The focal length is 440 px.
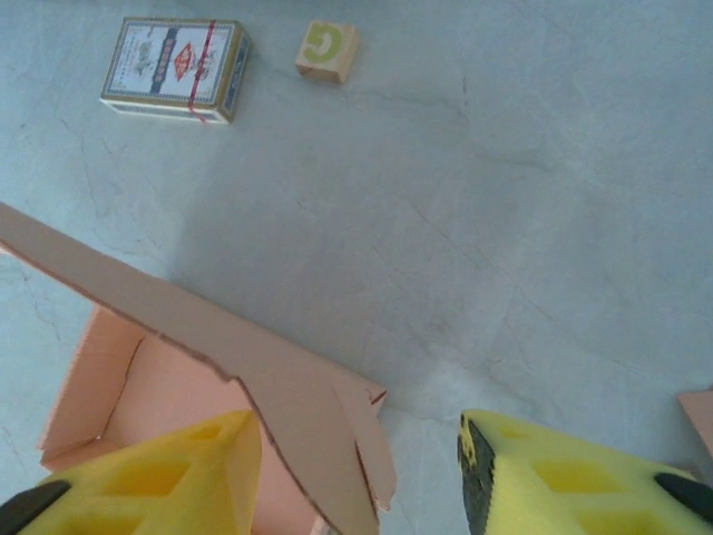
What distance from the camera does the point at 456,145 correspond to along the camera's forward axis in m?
0.243

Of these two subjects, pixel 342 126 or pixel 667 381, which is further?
pixel 342 126

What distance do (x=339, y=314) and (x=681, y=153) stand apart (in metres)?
0.192

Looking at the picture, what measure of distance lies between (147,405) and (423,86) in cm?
24.6

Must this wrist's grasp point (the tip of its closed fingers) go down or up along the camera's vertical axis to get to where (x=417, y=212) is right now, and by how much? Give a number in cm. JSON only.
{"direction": "up", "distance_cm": 6.6}

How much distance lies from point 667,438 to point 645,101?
0.166m

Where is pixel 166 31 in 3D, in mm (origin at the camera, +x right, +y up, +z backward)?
(-118, 152, -278)

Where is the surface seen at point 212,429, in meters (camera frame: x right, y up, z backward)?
(-0.026, -0.030, -0.082)

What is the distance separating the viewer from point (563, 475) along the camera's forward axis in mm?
70

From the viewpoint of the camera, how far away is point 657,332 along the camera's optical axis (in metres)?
0.206

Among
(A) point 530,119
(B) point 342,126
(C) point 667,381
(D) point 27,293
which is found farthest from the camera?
(D) point 27,293

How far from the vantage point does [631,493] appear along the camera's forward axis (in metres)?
0.060

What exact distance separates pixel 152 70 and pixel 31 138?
4.54 inches

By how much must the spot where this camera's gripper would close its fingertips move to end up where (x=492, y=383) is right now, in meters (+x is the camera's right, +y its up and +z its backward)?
(0.070, -0.023, -0.126)

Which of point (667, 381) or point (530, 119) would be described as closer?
point (667, 381)

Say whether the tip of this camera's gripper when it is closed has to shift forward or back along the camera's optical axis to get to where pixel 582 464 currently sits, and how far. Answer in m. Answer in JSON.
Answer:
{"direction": "back", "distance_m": 0.023}

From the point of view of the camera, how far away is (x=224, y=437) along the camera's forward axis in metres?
0.078

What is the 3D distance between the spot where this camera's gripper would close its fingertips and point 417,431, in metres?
0.143

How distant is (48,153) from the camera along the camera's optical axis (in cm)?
30.7

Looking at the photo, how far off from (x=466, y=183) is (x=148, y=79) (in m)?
0.207

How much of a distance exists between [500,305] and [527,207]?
54 millimetres

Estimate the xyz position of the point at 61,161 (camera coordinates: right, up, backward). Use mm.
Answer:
(-202, 76, -303)

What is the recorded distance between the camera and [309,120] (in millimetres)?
266

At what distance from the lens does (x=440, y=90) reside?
25.0 centimetres

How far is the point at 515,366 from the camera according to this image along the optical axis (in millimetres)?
218

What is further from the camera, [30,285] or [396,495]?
[30,285]

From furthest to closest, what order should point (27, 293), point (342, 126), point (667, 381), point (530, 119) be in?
1. point (27, 293)
2. point (342, 126)
3. point (530, 119)
4. point (667, 381)
